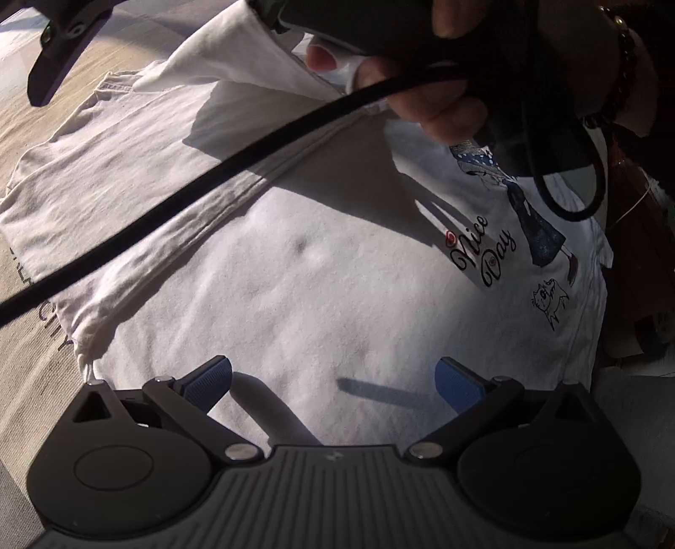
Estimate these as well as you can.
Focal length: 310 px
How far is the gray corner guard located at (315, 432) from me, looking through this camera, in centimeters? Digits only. Gray corner guard not visible.
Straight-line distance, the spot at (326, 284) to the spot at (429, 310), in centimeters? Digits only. 6.7
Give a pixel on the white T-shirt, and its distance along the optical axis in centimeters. (316, 274), 18.2 cm
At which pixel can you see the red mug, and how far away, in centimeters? No red mug in this image.
